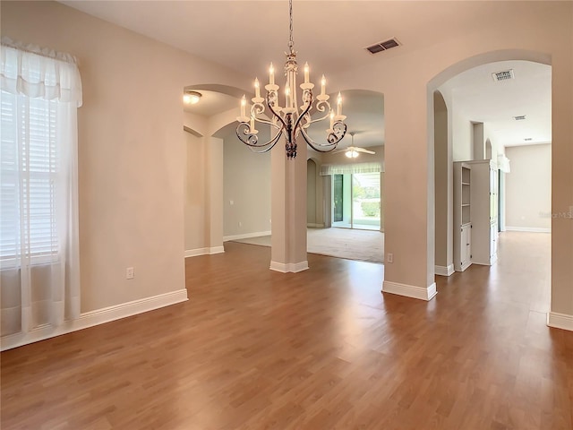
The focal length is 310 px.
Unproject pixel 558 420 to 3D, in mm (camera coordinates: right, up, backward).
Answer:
(1467, -1109, -1668)

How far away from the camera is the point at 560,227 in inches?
112

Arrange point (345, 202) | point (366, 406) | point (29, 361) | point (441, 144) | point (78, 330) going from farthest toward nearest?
point (345, 202)
point (441, 144)
point (78, 330)
point (29, 361)
point (366, 406)

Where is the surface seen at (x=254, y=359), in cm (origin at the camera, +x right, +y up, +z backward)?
(-24, -109, -233)

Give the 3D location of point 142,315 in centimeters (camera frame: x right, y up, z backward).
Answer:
(-150, -105, -323)

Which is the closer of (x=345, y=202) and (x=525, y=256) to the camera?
(x=525, y=256)

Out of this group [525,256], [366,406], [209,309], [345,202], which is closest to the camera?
[366,406]

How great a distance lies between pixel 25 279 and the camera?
2494 mm

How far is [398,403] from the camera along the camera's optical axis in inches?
71.5

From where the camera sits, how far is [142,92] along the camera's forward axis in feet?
10.8

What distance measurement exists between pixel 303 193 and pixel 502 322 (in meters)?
3.22

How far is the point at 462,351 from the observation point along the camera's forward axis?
2428 millimetres

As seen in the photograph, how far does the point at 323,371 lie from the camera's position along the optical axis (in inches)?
84.7

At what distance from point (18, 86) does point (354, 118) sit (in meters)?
6.11

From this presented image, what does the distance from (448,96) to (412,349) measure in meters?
4.02

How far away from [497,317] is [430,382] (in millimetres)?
1642

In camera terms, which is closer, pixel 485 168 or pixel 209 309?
pixel 209 309

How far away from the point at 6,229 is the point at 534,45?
4.89 metres

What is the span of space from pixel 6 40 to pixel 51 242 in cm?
160

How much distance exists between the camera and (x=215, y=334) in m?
2.77

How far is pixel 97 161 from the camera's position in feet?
9.80

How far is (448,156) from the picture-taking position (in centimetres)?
480

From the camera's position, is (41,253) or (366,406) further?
(41,253)
